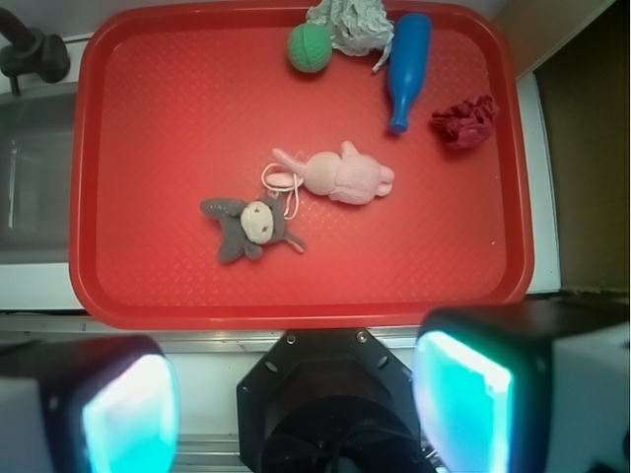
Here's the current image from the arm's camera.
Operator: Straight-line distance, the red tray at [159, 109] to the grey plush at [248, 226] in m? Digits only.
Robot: 0.144
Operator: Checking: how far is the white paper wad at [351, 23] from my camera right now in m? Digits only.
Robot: 0.277
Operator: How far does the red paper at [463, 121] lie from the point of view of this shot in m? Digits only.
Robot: 0.267
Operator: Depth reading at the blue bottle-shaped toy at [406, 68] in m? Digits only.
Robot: 0.281
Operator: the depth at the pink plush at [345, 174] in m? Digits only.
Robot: 0.261
